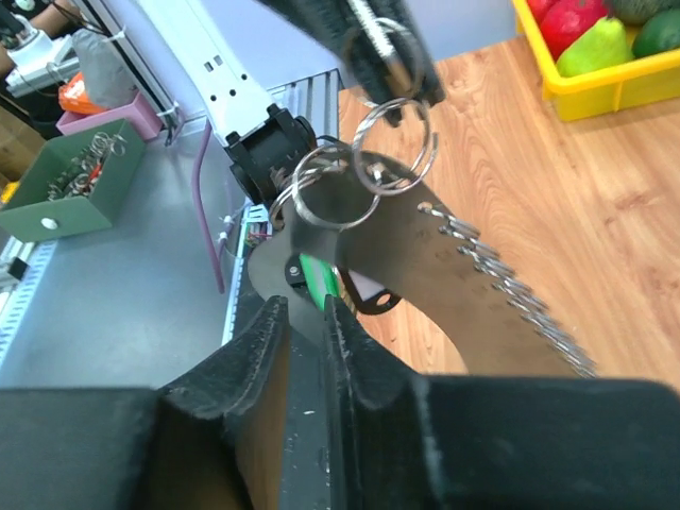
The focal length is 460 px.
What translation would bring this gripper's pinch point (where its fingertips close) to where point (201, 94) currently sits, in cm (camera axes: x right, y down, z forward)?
(-10.9, -16.3, 25.4)

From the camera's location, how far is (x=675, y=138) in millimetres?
467

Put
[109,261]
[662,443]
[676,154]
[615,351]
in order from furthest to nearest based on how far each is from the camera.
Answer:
[109,261]
[676,154]
[615,351]
[662,443]

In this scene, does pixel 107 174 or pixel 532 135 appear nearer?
pixel 532 135

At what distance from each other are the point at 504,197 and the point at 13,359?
637 millimetres

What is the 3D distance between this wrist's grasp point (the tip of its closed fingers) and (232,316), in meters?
0.37

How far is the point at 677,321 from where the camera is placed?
0.37 m

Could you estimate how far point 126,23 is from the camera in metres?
0.65

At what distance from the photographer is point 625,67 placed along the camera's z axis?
1.499ft

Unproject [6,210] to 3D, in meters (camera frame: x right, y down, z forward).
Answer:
(-0.513, -0.068, 0.660)

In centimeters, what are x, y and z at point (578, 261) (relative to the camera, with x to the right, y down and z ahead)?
(21.1, 0.6, 42.0)

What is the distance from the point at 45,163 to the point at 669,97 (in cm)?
91.2

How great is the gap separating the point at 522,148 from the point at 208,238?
1.263 feet

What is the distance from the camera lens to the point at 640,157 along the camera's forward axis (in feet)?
1.53

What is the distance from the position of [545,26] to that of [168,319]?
560 mm

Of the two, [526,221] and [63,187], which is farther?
[63,187]

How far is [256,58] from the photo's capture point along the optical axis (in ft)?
2.36

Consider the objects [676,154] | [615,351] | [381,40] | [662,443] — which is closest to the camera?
[662,443]

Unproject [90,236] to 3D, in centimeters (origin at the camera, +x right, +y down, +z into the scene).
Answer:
(-38.4, -2.9, 67.4)

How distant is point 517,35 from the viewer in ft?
2.23

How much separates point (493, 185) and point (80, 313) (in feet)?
1.76

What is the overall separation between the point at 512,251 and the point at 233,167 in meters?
0.28

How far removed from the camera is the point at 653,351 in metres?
0.36

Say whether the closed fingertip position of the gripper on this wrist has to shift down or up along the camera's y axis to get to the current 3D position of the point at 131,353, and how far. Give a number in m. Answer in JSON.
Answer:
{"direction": "down", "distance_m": 0.097}

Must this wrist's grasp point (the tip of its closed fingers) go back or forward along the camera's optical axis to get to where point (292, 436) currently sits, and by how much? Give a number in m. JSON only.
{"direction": "forward", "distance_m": 0.251}

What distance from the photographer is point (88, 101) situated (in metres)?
0.78
